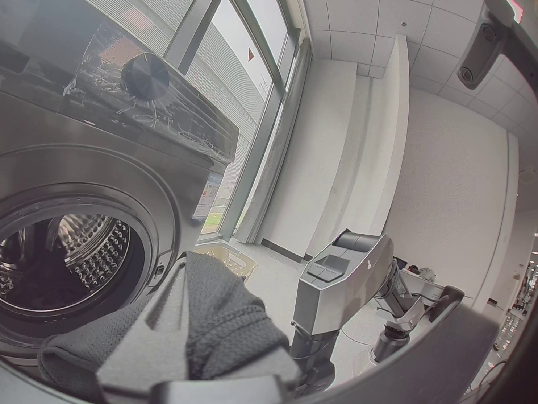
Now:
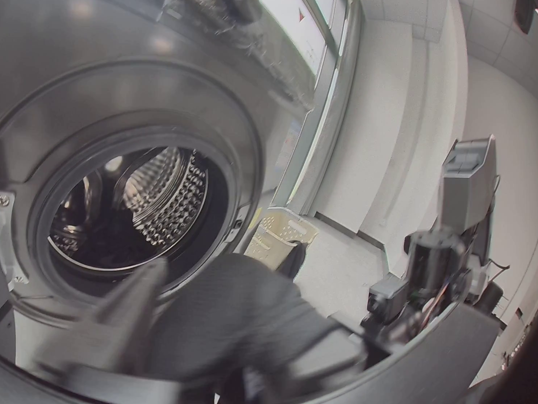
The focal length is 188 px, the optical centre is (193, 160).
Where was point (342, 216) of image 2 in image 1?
[288, 242]
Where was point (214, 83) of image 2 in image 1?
[117, 157]
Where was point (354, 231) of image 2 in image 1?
[301, 256]
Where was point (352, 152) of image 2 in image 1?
[295, 182]
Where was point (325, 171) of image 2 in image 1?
[270, 200]
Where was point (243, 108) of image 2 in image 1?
[150, 174]
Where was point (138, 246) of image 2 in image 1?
[69, 287]
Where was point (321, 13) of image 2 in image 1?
[270, 53]
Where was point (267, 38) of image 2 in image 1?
[176, 108]
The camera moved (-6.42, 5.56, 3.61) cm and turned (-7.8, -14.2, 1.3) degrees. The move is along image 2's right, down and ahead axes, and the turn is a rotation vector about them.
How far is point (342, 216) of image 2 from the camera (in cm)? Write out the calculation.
Match in image 1: (288, 242)
Lens distortion: too large to triangulate
Depth ≈ 184.4 cm
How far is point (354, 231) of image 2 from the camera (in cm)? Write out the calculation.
Match in image 1: (301, 256)
Lens distortion: too large to triangulate
Depth ≈ 173.3 cm
